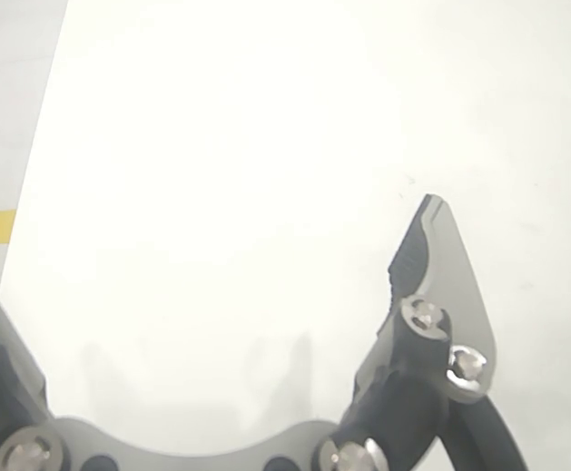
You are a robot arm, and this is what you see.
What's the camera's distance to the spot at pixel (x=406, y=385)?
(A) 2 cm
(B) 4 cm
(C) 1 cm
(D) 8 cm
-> D
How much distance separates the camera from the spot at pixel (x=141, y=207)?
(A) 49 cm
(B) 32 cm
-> B
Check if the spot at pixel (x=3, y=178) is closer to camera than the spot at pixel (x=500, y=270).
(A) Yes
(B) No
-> B
